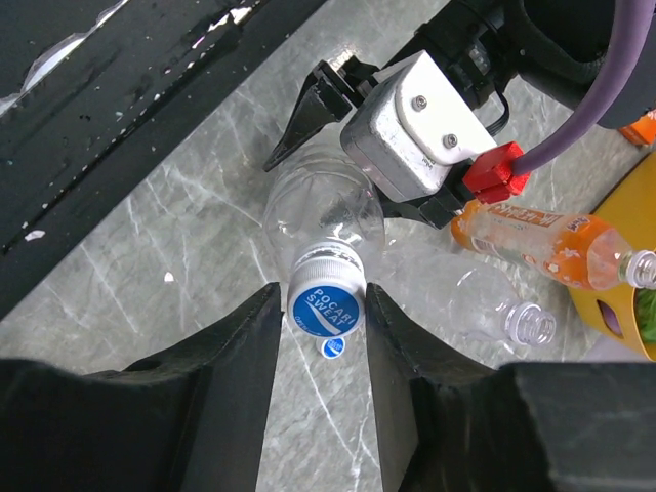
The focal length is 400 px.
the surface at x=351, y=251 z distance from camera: 0.167 m
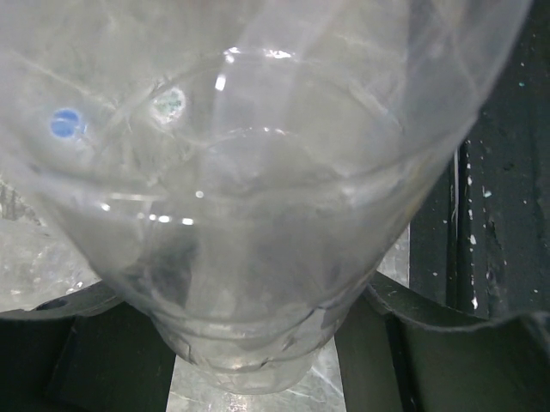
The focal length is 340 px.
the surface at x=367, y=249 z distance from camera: 0.221 m
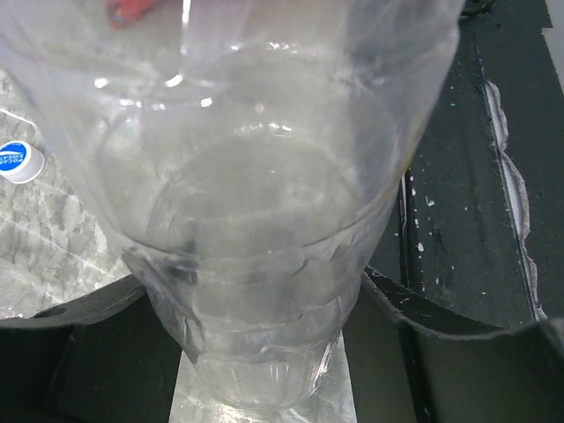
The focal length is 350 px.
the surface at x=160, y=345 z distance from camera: 0.106 m
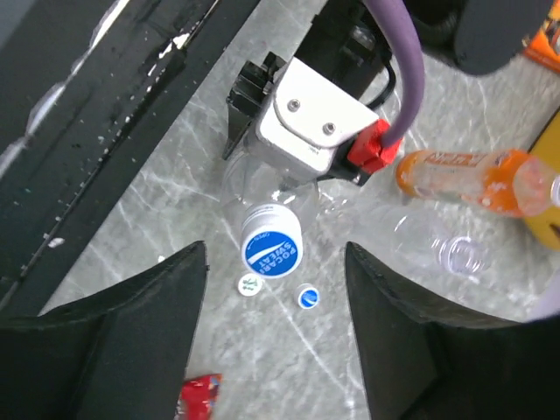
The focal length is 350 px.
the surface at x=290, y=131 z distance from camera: 0.160 m
